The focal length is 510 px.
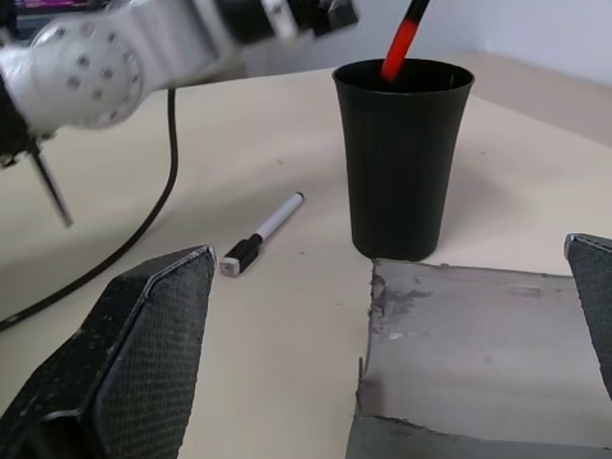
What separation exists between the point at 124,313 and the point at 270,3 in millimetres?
227

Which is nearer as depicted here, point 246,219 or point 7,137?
point 7,137

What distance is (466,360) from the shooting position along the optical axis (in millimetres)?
251

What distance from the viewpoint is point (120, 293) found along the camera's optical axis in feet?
0.247

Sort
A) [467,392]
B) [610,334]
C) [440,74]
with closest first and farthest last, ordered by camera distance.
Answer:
[610,334] → [467,392] → [440,74]

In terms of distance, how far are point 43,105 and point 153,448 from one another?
23.8 cm

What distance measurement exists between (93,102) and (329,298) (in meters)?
0.167

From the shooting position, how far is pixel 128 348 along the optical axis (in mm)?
66

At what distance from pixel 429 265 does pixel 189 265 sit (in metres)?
0.182

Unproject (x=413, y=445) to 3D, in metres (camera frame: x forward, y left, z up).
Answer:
(0.178, -0.039, -0.078)

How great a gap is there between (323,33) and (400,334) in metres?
0.169

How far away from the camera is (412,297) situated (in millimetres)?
261

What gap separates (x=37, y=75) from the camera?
0.253 metres

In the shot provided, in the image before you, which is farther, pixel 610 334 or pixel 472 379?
pixel 472 379

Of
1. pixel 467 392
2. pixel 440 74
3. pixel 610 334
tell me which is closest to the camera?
pixel 610 334

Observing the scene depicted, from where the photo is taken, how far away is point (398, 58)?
11.46 inches

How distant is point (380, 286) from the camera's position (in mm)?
262

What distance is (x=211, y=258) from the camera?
10.3 centimetres

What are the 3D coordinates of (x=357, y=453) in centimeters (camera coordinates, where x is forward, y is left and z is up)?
(18.8, -2.0, -8.4)

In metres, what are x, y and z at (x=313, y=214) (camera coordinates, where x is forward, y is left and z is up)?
(0.387, -0.006, 0.011)

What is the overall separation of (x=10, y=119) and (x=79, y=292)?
113 millimetres

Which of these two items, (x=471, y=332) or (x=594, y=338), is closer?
(x=594, y=338)

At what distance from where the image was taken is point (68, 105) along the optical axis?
26.4cm
